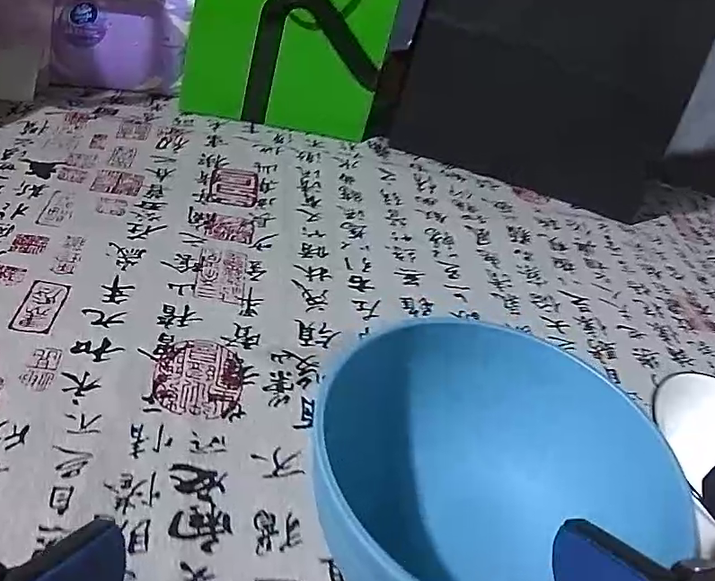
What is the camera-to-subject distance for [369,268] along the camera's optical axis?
44.7 cm

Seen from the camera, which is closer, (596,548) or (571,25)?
(596,548)

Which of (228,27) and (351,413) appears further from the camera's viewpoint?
(228,27)

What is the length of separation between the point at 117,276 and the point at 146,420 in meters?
0.114

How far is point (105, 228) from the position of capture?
409 mm

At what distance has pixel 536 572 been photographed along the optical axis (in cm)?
27.1

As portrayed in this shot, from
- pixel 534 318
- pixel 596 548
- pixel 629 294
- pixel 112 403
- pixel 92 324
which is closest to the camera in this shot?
pixel 596 548

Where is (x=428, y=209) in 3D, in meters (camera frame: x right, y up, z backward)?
(0.057, 0.066, -0.540)

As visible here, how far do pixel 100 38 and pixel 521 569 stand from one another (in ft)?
1.836

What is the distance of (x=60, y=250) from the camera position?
0.381 m

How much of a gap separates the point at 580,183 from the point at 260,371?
42.2cm

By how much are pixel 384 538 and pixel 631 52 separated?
1.634ft

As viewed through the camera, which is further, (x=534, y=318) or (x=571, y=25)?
(x=571, y=25)

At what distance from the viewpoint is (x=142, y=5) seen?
0.554 m

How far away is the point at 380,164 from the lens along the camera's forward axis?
0.579 m

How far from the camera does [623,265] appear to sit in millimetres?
564

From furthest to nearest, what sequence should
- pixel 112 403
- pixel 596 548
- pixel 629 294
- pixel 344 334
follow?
pixel 629 294 > pixel 344 334 > pixel 112 403 > pixel 596 548

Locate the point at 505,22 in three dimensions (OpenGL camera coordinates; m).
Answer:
(0.132, 0.243, -0.559)

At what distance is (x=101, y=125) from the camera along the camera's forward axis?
20.56 inches

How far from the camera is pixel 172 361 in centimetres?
32.7

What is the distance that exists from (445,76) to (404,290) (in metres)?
0.257

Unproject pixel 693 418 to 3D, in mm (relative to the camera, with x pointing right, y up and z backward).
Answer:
(189, -67, -338)

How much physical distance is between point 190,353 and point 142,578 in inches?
5.17
